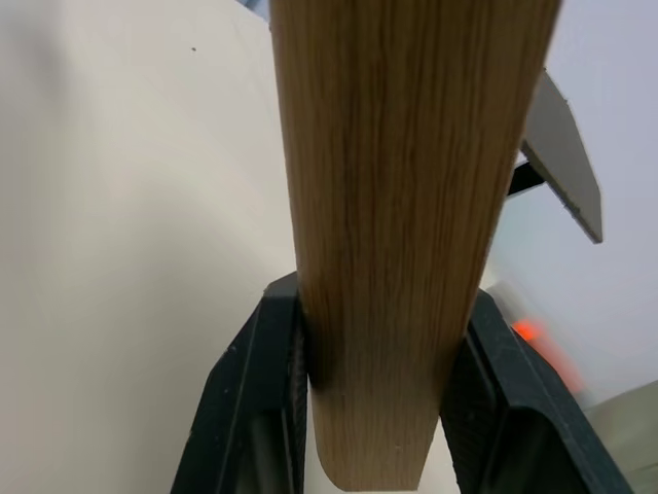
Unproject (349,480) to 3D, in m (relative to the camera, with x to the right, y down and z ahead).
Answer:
(0.007, 0.060, 0.104)

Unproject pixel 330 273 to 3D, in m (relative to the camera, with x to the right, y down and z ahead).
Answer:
(0.001, 0.004, 0.061)

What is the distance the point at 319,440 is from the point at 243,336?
0.047 meters

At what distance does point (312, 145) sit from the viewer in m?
0.053

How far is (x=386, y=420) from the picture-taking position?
84 millimetres

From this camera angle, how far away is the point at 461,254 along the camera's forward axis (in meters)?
0.058

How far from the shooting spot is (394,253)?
5.8cm

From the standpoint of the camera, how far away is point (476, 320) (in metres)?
0.069

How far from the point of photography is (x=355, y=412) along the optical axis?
8.2 centimetres

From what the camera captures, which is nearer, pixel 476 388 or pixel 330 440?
pixel 476 388

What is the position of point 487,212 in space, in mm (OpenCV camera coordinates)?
(22, -5, 55)

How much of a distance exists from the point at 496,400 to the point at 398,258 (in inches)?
0.97

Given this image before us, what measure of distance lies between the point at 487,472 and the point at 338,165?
53 mm

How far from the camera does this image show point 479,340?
0.065 m

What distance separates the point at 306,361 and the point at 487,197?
0.147ft

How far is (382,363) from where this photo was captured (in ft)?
0.233

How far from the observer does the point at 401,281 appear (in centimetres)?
6.0

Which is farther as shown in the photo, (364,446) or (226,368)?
(364,446)

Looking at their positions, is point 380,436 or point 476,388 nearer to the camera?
point 476,388

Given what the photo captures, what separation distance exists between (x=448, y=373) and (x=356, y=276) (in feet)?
0.091
